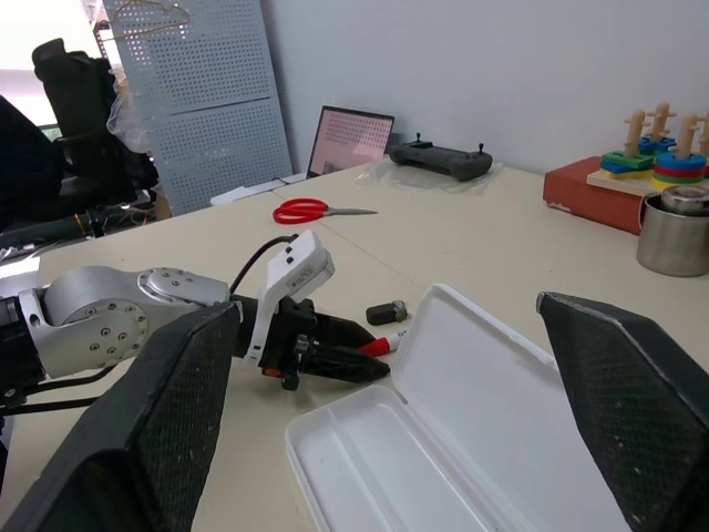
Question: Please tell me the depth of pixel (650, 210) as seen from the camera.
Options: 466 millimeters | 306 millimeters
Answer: 466 millimeters

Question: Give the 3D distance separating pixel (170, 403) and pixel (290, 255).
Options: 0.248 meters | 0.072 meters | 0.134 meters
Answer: 0.248 meters

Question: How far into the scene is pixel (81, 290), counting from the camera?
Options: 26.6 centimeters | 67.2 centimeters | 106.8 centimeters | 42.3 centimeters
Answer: 26.6 centimeters

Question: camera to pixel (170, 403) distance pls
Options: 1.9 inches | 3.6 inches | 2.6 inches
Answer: 2.6 inches

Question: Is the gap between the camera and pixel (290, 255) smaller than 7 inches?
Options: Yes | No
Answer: No

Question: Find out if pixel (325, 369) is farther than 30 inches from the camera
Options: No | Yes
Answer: No

